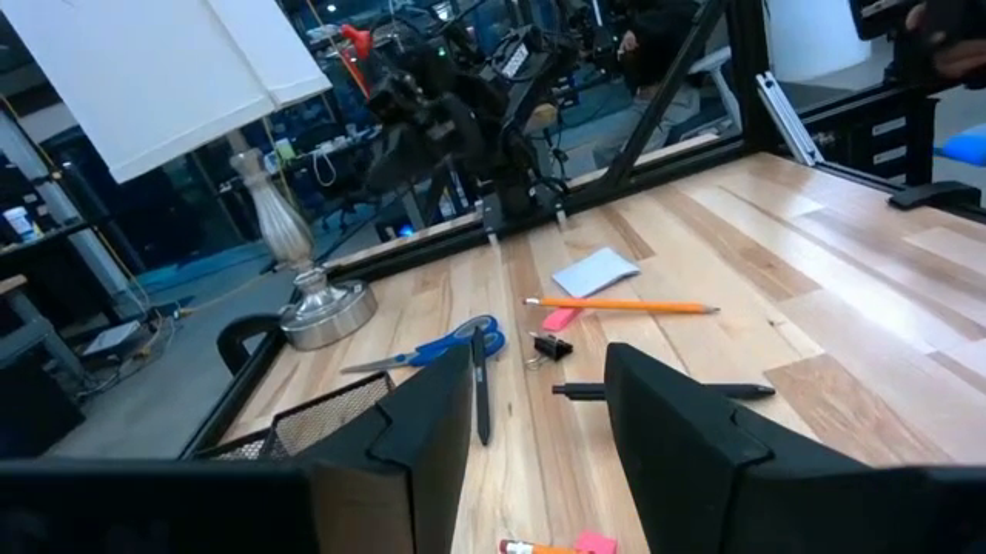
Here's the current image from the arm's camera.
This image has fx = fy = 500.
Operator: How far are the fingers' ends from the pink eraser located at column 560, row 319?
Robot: ~38.5 centimeters.
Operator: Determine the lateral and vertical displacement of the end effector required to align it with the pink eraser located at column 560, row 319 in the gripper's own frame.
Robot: 5.1 centimeters right, 14.6 centimeters down.
